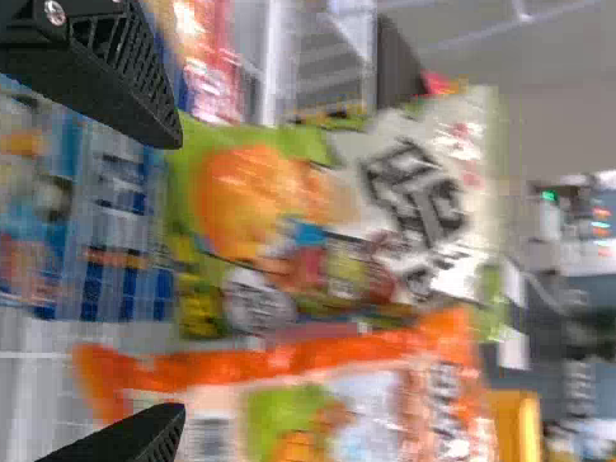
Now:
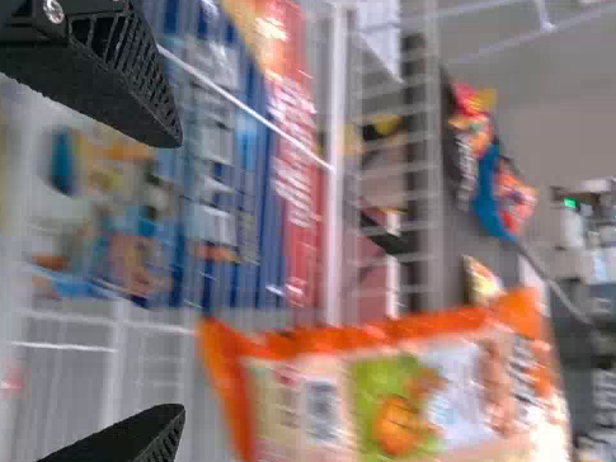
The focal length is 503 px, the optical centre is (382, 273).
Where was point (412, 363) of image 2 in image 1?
[318, 396]
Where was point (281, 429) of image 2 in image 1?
out of view
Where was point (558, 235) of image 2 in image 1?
[535, 228]
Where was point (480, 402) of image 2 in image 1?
[395, 438]
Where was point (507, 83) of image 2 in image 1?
[482, 74]
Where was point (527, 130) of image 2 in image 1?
[502, 122]
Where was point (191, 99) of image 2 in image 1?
hidden
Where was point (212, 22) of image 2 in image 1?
hidden
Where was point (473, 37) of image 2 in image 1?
[448, 25]
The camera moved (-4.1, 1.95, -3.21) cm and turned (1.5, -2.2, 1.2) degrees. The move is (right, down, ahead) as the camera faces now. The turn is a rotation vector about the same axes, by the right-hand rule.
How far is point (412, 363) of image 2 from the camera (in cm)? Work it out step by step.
Same point in image 1: (318, 396)
Lens distortion: small
Without the rotation = (318, 396) rotated by (-1.5, 2.2, -1.2) degrees = (340, 411)
Disparity in x = 340 - 412 = -72 px
Pixels from centre = 340 - 382 = -42 px
Depth = (focal length * move right - pixels from centre * move ahead) / disparity = (503 * (-4.1) - (-42) * (-3.21)) / (-72) = (-2062.3 - 134.82) / (-72) = -2197.12 / (-72) = 30.5 cm
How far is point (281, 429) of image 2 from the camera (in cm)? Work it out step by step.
Same point in image 1: out of view, so can't triangulate
Depth by eye ~ 28.4 cm
